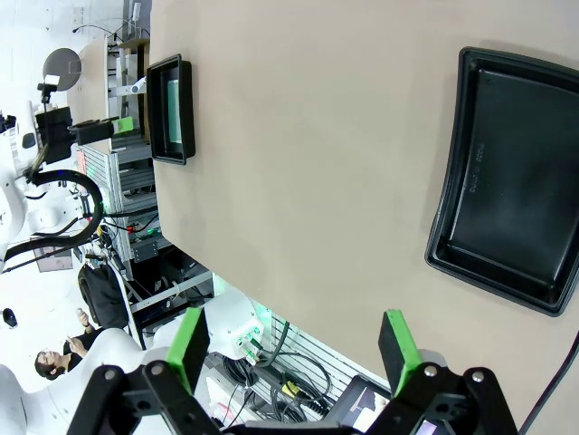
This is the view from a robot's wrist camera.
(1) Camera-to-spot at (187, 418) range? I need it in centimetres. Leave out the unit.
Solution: 7.5
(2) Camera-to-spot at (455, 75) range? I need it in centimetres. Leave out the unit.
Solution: 23.3
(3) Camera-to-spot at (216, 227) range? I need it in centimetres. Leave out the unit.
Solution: 55.7
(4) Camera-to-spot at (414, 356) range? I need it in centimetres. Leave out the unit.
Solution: 10.2
